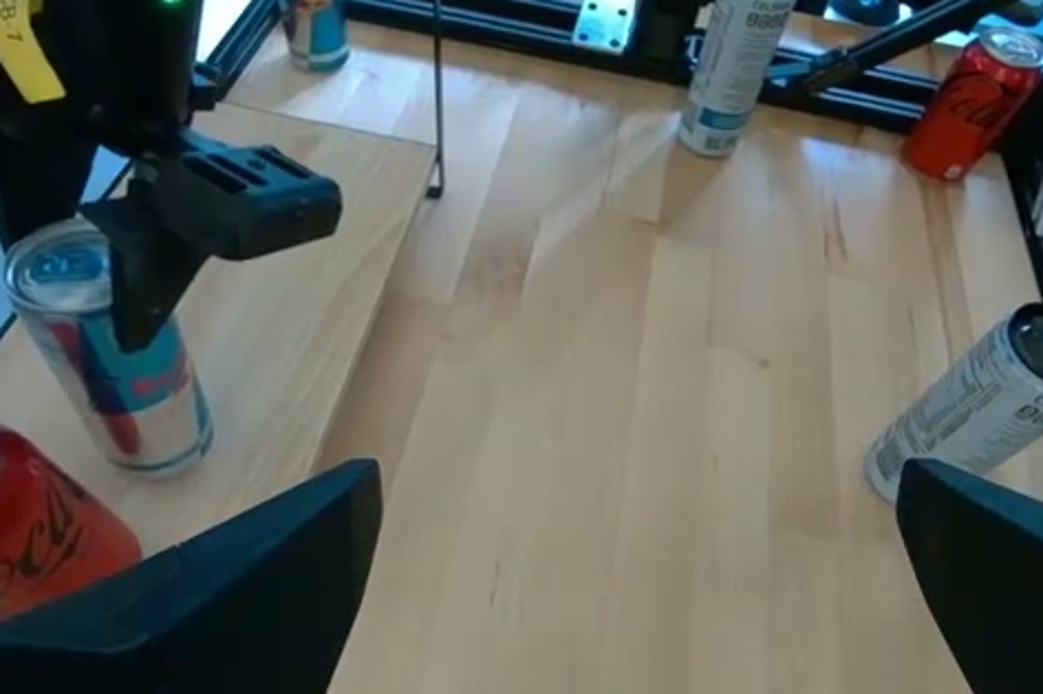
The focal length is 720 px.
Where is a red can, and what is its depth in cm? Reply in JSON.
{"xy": [993, 78], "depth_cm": 57.3}
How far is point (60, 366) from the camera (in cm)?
29.4
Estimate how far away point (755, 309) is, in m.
0.55
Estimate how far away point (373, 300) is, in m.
0.46
